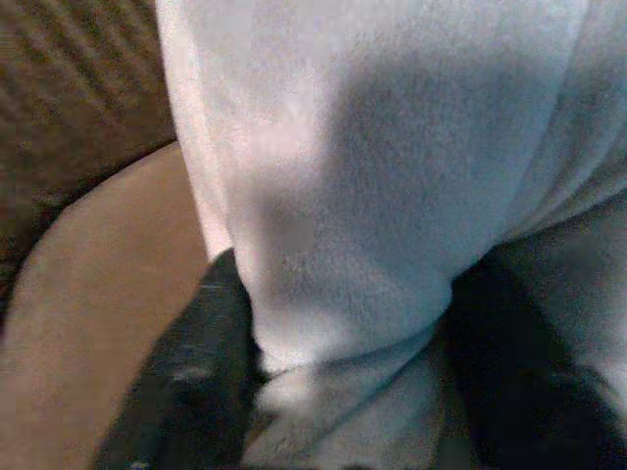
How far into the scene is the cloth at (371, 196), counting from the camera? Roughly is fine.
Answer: Roughly 60 millimetres from the viewpoint.
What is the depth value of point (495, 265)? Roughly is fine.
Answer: It's about 72 millimetres away.
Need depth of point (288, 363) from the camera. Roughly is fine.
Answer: 71 millimetres, roughly.
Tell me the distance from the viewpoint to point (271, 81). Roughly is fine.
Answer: Approximately 65 millimetres.
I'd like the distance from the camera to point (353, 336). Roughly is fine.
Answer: 66 millimetres from the camera.
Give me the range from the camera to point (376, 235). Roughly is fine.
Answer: 62 millimetres or so.
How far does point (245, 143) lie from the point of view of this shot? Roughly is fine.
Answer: Looks like 63 millimetres.
